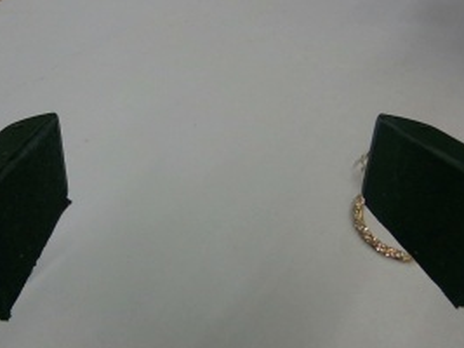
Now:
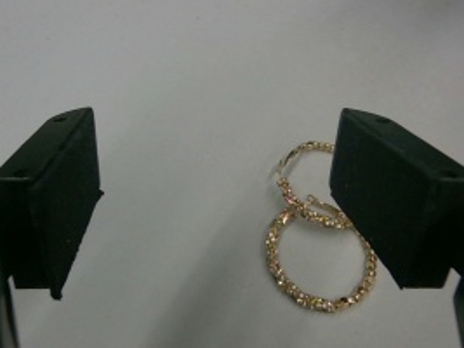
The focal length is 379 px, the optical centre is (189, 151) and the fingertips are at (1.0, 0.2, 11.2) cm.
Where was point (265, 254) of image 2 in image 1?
[352, 216]
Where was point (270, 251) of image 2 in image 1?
[357, 214]
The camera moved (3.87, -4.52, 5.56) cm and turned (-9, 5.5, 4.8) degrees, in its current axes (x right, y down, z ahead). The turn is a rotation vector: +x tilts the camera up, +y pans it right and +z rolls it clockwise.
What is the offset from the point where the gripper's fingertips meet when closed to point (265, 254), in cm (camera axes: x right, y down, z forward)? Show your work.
In image 1: (352, 216)
Lens distortion: small
Corrected for the turn = (352, 216) rotated by (9, -5.5, -4.8) degrees = (311, 143)
Disparity in y = 143 - 254 = -111 px
Pixels from centre = 143 - 151 = -8 px
Depth = (focal length × move down - pixels from centre × move ahead) / disparity = (379 × (-4.52) - (-8) × 5.56) / (-111) = (-1713.08 - (-44.48)) / (-111) = -1668.6 / (-111) = 15.0 cm
Right of the camera = (x - centre x) × depth / focal length = (265 - 189) × 15.0 / 379 = 3.0 cm
Down from the camera = (y - centre y) × depth / focal length = (254 - 151) × 15.0 / 379 = 4.1 cm
Offset = (right, down, depth) - fingertips = (3.0, 4.1, 15.0) - (1.0, 0.2, 11.2) = (2.0, 3.9, 3.8) cm
Between the fingers? no
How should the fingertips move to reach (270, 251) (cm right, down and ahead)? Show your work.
In image 1: (357, 214)
Lens distortion: small
Corrected for the turn = (357, 214) rotated by (9, -5.5, -4.8) degrees = (316, 141)
Disparity in y = 141 - 251 = -110 px
Pixels from centre = 141 - 151 = -10 px
Depth = (focal length × move down - pixels from centre × move ahead) / disparity = (379 × (-4.52) - (-10) × 5.56) / (-110) = (-1713.08 - (-55.6)) / (-110) = -1657.48 / (-110) = 15.1 cm
Right of the camera = (x - centre x) × depth / focal length = (270 - 189) × 15.1 / 379 = 3.2 cm
Down from the camera = (y - centre y) × depth / focal length = (251 - 151) × 15.1 / 379 = 4.0 cm
Offset = (right, down, depth) - fingertips = (3.2, 4.0, 15.1) - (1.0, 0.2, 11.2) = (2.2, 3.8, 3.9) cm
Between the fingers? no
